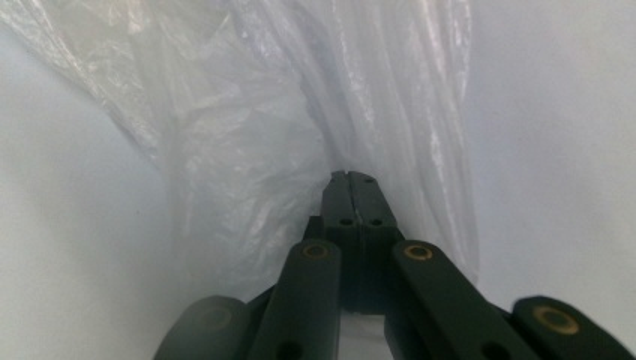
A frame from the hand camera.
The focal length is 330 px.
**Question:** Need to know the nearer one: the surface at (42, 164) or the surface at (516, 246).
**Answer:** The surface at (42, 164) is nearer the lens.

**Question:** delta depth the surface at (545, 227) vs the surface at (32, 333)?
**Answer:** That's about 1.3 in.

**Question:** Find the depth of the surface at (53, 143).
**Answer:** It's 4.5 in away.

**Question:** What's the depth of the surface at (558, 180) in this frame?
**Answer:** 5.7 in, roughly.

